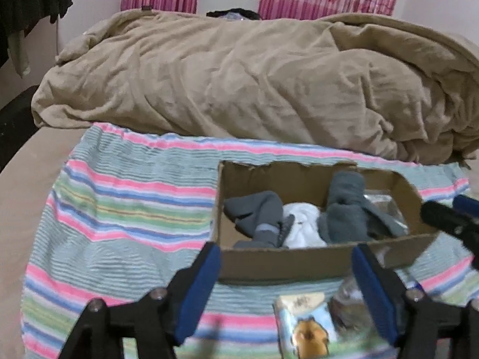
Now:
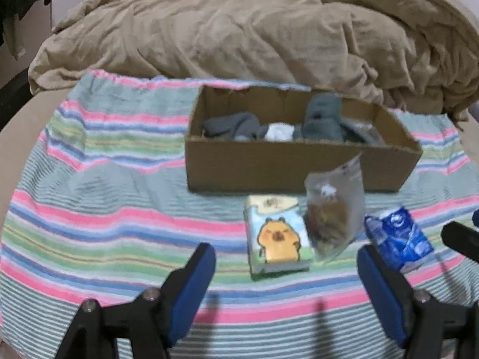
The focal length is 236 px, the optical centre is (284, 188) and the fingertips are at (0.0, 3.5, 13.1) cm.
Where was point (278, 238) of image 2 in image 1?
[309, 337]
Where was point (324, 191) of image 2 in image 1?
[353, 296]
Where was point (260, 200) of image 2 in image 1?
[291, 301]
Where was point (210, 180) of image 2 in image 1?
[240, 275]
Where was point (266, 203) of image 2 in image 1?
[296, 303]
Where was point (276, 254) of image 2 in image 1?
[307, 352]
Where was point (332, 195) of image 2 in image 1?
[360, 299]
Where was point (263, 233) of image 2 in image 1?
[295, 334]
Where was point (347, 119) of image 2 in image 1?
[367, 192]
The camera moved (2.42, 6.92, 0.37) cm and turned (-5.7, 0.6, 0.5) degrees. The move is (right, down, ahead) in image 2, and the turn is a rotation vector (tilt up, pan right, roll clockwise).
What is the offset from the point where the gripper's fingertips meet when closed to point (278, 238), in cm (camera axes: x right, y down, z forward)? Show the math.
In image 1: (309, 337)
Lens distortion: too large to triangulate
Estimated depth ≈ 17.5 cm
Right of the camera = (x - centre x) × depth / focal length = (278 - 284) × 17.5 / 236 = -0.4 cm
Down from the camera = (y - centre y) × depth / focal length = (238 - 188) × 17.5 / 236 = 3.7 cm
Offset = (right, down, depth) - fingertips = (-0.4, 3.7, 17.5) - (0.0, 3.5, 13.1) = (-0.4, 0.2, 4.4) cm
If I closed now, would that point be between the fingertips? no
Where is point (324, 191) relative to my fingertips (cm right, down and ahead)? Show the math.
In image 1: (353, 296)
Lens distortion: too large to triangulate
Estimated depth ≈ 17.9 cm
Right of the camera = (x - centre x) × depth / focal length = (324 - 284) × 17.9 / 236 = 3.0 cm
Down from the camera = (y - centre y) × depth / focal length = (191 - 188) × 17.9 / 236 = 0.2 cm
Offset = (right, down, depth) - fingertips = (3.0, 0.2, 17.9) - (0.0, 3.5, 13.1) = (3.0, -3.3, 4.8) cm
If I closed now, would that point be between the fingertips? no
